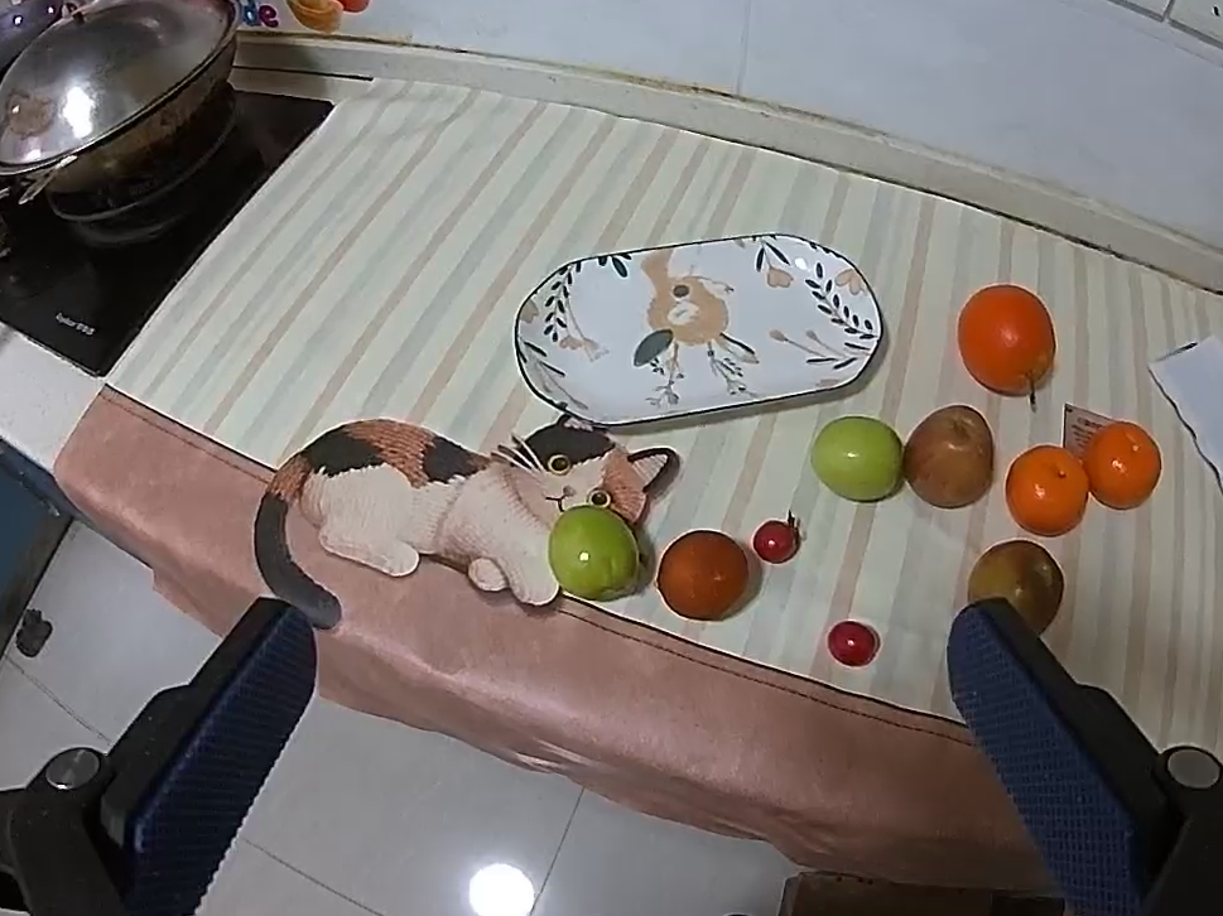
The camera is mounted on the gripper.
the green apple located at (857, 452) est. width: 0.062 m.
the oval floral ceramic plate actual length: 0.278 m.
greater camera distance (the oval floral ceramic plate, the smaller orange located at (1046, 480)): The oval floral ceramic plate.
depth at the large orange located at (1004, 326): 0.525 m.
